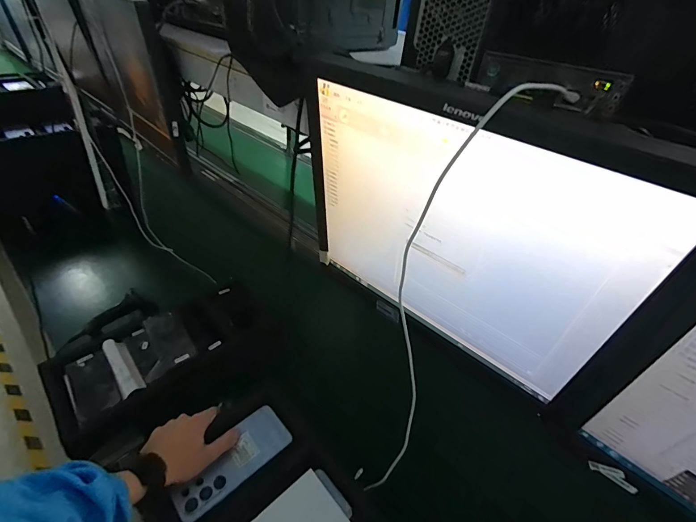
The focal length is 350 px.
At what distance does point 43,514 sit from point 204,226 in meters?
1.264

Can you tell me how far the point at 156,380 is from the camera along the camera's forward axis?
0.752 metres

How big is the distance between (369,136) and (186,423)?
47.2 cm

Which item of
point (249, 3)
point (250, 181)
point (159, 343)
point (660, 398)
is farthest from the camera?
point (250, 181)

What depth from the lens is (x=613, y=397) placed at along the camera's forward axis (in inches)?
12.68

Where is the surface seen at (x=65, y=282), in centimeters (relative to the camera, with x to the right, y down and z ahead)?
(-87.0, 6.5, 108.1)

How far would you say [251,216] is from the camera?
1567 mm

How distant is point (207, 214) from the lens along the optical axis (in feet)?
4.808

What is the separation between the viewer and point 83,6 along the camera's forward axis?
78.3 centimetres

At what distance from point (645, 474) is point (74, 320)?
1349mm

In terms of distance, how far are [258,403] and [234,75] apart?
544mm

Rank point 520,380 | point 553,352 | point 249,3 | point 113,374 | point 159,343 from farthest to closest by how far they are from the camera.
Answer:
point 159,343
point 113,374
point 249,3
point 520,380
point 553,352

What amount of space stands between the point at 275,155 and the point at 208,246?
1.616ft

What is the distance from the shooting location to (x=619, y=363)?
0.304m

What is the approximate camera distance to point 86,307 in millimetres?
1106

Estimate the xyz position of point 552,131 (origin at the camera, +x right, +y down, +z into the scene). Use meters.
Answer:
(0.143, -0.090, 0.245)

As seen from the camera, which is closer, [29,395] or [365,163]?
[365,163]

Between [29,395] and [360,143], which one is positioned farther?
[29,395]

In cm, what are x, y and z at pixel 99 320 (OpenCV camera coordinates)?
(-65.5, 15.7, 92.5)

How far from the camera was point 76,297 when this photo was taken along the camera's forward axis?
1.087 m

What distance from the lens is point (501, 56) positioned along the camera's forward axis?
41.8cm

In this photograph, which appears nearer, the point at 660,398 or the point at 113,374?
the point at 660,398

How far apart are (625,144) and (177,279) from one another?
164.2 cm
